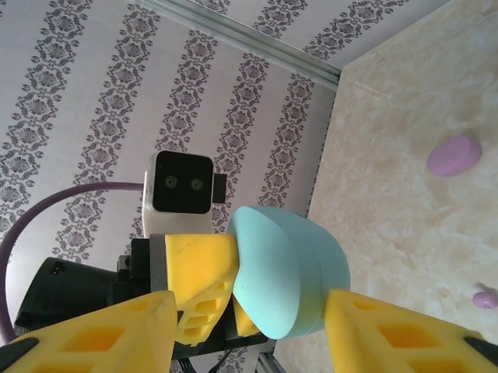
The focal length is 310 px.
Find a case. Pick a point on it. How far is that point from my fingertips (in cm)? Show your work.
Where the fingertips would meet: at (251, 305), depth ≈ 9.3 cm
Case: at (292, 272), depth ≈ 9.6 cm
Forward = object depth - fingertip depth = 9.6 - 9.3 = 0.3 cm
Right of the fingertips ≈ 1.3 cm
Down from the fingertips ≈ -0.9 cm
Distance = √(forward² + right² + down²) = √(0.3² + 1.3² + (-0.9)²) = 1.6 cm
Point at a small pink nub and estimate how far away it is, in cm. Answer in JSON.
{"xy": [484, 297], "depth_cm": 31.3}
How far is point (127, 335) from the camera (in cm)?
6.5
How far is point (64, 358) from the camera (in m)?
0.058
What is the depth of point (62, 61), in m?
0.621
